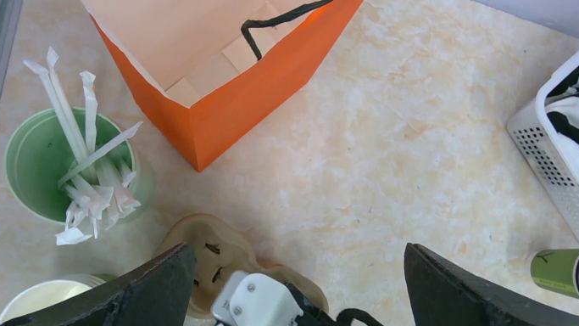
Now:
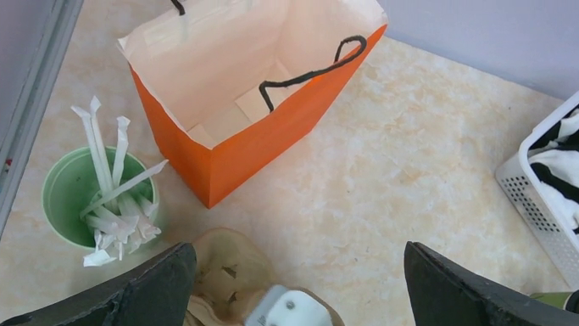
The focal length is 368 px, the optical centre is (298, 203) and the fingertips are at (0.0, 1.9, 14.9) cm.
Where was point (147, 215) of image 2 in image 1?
[124, 185]
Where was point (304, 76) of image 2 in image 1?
[295, 11]
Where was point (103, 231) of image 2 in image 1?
[78, 204]
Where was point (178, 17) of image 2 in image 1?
out of view
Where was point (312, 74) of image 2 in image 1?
[305, 8]
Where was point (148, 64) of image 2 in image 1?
[109, 8]
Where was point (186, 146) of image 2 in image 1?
[163, 104]
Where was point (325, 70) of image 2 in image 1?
[321, 3]
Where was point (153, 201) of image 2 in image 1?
[133, 168]
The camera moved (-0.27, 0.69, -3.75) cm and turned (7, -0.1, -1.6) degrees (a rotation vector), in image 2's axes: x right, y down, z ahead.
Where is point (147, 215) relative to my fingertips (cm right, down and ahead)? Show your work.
In image 1: (124, 185)
Lens distortion: small
Corrected for the turn = (124, 185) rotated by (-7, 0.1, 1.6) degrees = (125, 225)
Disparity in x = 125 - 147 = -22 px
Pixels from centre = 125 - 298 = -173 px
Depth = (focal length · move right - pixels from centre · move ahead) / disparity = (368 · (-0.27) - (-173) · (-3.75)) / (-22) = (-99.36 - 648.75) / (-22) = -748.11 / (-22) = 34.0 cm
Right of the camera = (x - centre x) · depth / focal length = (147 - 298) · 34.0 / 368 = -14.0 cm
Down from the camera = (y - centre y) · depth / focal length = (215 - 203) · 34.0 / 368 = 1.1 cm
From the fingertips = (right, down, depth) - fingertips = (-14.0, 1.1, 34.0) - (0.0, 1.9, 14.9) = (-14.0, -0.8, 19.1) cm
Is that point where the fingertips would close? no
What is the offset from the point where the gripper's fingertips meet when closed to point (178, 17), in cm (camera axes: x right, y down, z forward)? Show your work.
In image 1: out of view, so can't triangulate
Depth by eye ≈ 30.9 cm
Right of the camera ≈ -10.2 cm
Down from the camera ≈ -15.8 cm
From the fingertips = (right, down, depth) - fingertips = (-10.2, -15.8, 30.9) - (0.0, 1.9, 14.9) = (-10.2, -17.7, 16.0) cm
Is that point where the fingertips would close? no
